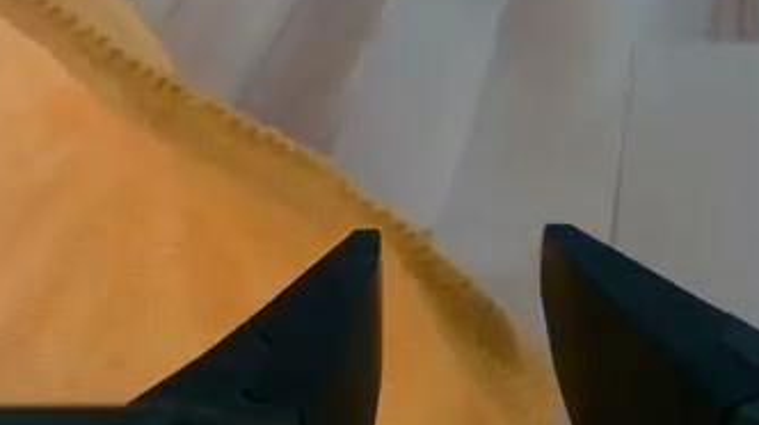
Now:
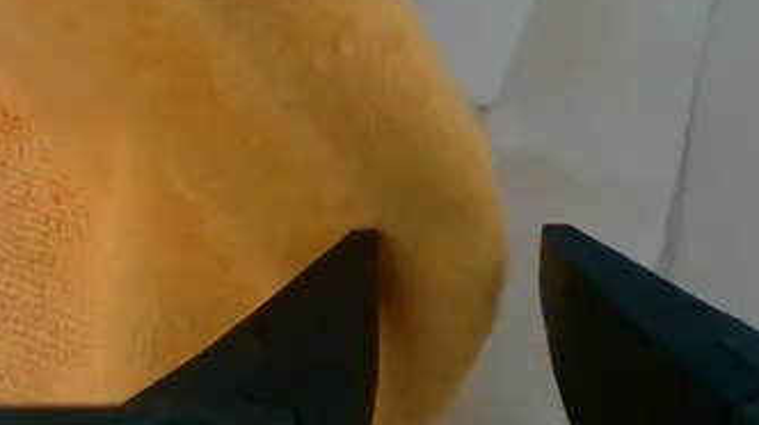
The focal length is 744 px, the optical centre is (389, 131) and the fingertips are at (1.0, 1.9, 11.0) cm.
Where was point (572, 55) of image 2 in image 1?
[504, 163]
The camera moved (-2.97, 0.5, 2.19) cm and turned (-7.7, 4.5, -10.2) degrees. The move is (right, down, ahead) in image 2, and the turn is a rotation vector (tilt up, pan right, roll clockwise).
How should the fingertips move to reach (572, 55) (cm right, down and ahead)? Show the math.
In image 1: (504, 163)
Lens distortion: small
Corrected for the turn = (504, 163) rotated by (7.7, -4.5, 10.2) degrees = (447, 78)
Parallax in x = 447 - 572 = -125 px
Pixels from centre = 447 - 389 = 58 px
Depth = (focal length * move right - pixels from centre * move ahead) / parallax = (744 * (-2.97) - 58 * 2.19) / (-125) = (-2209.68 - 127.02) / (-125) = -2336.7 / (-125) = 18.7 cm
Right of the camera = (x - centre x) * depth / focal length = (572 - 389) * 18.7 / 744 = 4.6 cm
Down from the camera = (y - centre y) * depth / focal length = (55 - 131) * 18.7 / 744 = -1.9 cm
From the fingertips = (right, down, depth) - fingertips = (4.6, -1.9, 18.7) - (1.0, 1.9, 11.0) = (3.6, -3.8, 7.7) cm
Between the fingers? no
